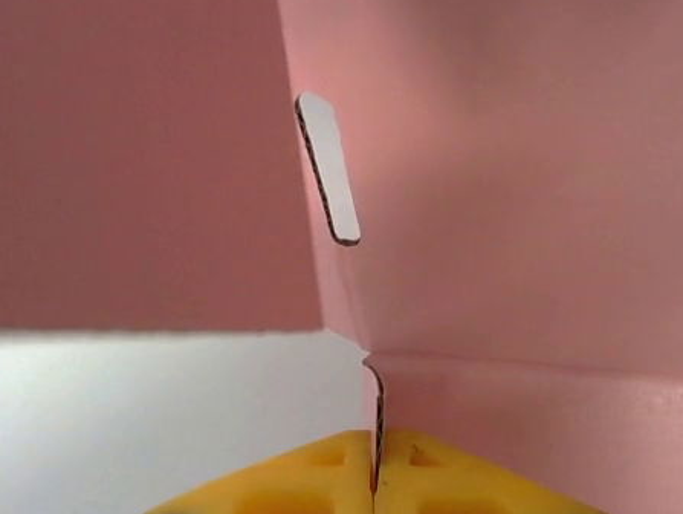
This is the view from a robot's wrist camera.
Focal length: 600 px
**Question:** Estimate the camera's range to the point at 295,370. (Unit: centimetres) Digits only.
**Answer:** 21.2

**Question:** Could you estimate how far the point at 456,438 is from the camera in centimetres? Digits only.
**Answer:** 16.3

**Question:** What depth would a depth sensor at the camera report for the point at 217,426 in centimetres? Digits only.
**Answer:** 22.3

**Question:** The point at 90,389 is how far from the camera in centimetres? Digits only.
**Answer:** 26.1

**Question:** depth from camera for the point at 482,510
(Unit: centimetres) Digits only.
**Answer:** 7.1

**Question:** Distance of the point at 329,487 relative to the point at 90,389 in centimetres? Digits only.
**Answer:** 21.8

